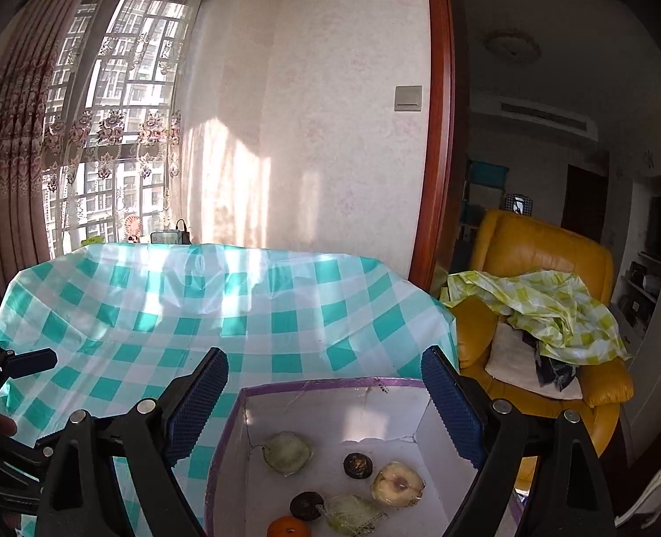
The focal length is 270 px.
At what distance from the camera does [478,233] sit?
128.1 centimetres

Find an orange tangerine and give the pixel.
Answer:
[289,533]

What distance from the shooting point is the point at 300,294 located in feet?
2.036

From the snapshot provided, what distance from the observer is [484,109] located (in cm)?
312.7

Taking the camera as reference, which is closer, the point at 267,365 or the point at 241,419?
the point at 241,419

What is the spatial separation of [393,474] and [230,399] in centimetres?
27.5

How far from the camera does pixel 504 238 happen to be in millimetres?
1139

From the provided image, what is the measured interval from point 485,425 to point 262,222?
1214 millimetres

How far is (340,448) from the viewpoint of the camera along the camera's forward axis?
311 millimetres

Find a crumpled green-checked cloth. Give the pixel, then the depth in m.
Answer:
[544,308], 0.782 m

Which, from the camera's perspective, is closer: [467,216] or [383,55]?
[383,55]

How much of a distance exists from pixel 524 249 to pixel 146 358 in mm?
1451

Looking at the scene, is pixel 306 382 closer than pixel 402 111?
Yes

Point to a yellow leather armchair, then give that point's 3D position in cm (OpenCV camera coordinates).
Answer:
[544, 260], at (99.2, -4.9, 97.2)

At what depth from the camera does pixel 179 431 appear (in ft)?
0.201

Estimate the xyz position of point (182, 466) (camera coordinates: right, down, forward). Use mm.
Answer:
(-189, 252, 239)

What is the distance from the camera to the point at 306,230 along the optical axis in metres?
1.041

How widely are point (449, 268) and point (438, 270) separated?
18.2 centimetres

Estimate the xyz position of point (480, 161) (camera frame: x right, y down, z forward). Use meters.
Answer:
(2.269, -1.636, 3.418)

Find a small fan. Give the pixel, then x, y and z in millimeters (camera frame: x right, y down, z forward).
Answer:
(133, 227), at (-792, -175, 876)

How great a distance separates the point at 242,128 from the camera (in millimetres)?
1021
